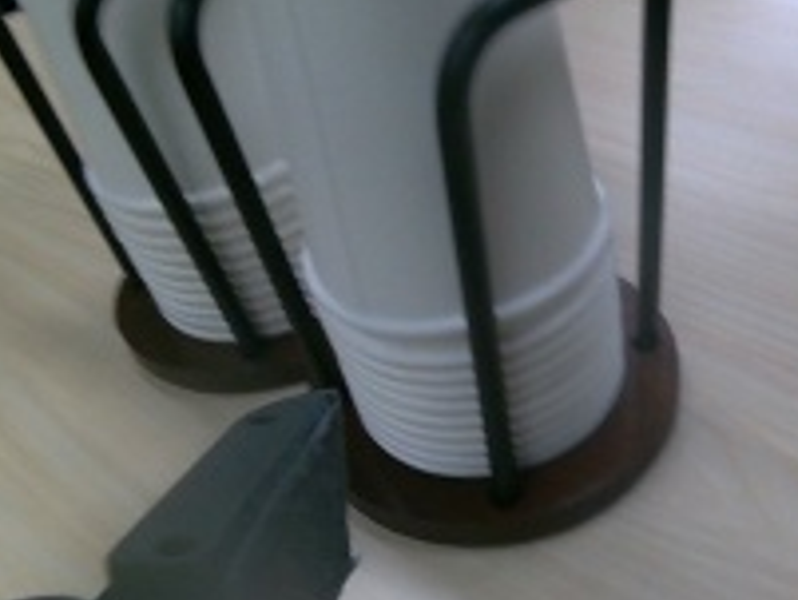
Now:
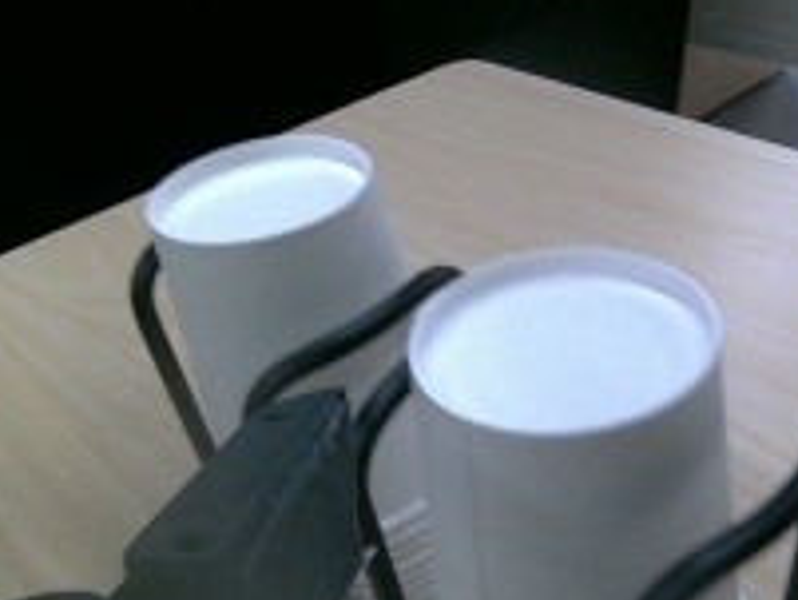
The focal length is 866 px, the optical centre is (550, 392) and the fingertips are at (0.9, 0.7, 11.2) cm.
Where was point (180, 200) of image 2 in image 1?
out of view
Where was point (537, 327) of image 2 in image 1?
out of view
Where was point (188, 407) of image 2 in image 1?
[56, 131]
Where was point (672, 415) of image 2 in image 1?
out of view
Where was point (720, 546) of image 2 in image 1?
out of view
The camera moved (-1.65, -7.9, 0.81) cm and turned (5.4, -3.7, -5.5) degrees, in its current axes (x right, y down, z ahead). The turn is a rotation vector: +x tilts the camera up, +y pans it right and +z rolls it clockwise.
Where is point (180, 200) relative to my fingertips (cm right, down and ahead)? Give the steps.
In image 1: out of view, so can't triangulate
Depth by eye: about 20.7 cm
Right of the camera = (x - centre x) * depth / focal length = (180 - 550) * 20.7 / 866 = -8.8 cm
Down from the camera = (y - centre y) * depth / focal length = (200 - 392) * 20.7 / 866 = -4.6 cm
Offset = (right, down, depth) - fingertips = (-8.8, -4.6, 20.7) - (0.9, 0.7, 11.2) = (-9.7, -5.3, 9.5) cm
Would the fingertips close on that exact spot? no
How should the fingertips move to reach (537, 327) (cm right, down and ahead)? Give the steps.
In image 1: out of view, so can't triangulate
Depth by eye: about 15.8 cm
Right of the camera = (x - centre x) * depth / focal length = (537 - 550) * 15.8 / 866 = -0.2 cm
Down from the camera = (y - centre y) * depth / focal length = (327 - 392) * 15.8 / 866 = -1.2 cm
Offset = (right, down, depth) - fingertips = (-0.2, -1.2, 15.8) - (0.9, 0.7, 11.2) = (-1.1, -1.9, 4.6) cm
Would the fingertips close on that exact spot? no
